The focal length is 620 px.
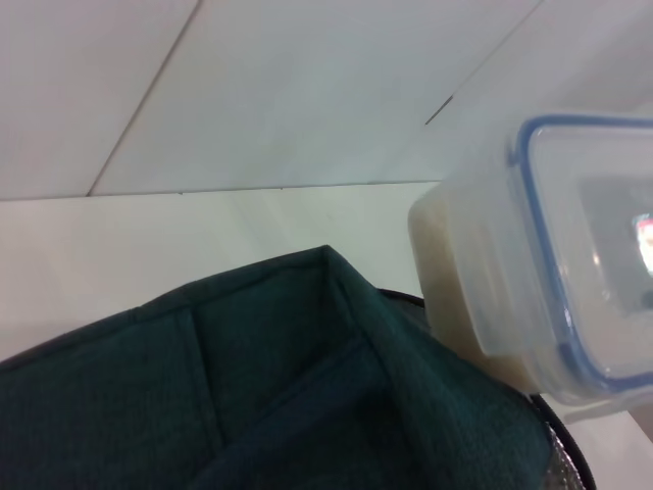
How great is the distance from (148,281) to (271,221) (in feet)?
0.55

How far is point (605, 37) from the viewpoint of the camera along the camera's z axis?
780mm

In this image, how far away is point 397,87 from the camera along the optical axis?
591mm

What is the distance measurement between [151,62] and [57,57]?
0.193ft

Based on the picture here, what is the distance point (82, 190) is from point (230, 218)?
5.45 inches

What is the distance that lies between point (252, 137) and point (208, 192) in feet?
0.24

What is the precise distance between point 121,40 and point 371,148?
0.36m

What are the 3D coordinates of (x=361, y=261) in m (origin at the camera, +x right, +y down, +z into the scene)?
(0.044, 0.015, 0.653)

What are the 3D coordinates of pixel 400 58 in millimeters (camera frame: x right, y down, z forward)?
(70, -166, 547)

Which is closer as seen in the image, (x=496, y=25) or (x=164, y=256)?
(x=164, y=256)

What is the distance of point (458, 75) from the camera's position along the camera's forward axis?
642 mm

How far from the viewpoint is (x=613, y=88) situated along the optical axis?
98.4 centimetres

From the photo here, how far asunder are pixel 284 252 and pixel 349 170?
6.38 inches

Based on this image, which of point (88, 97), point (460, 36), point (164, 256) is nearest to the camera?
point (88, 97)

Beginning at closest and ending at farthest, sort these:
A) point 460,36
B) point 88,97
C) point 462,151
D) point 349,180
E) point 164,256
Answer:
point 88,97, point 164,256, point 460,36, point 349,180, point 462,151

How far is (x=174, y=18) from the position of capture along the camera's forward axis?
0.37m

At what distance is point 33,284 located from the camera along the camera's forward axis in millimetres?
401

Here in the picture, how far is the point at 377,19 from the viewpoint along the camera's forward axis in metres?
0.48

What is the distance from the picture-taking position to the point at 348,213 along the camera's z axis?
0.69m

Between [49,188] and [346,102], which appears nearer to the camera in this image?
[49,188]

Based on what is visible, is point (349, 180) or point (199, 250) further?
point (349, 180)

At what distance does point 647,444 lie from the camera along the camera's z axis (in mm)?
816

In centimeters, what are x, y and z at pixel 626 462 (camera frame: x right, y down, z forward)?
(36.8, 25.9, 75.3)
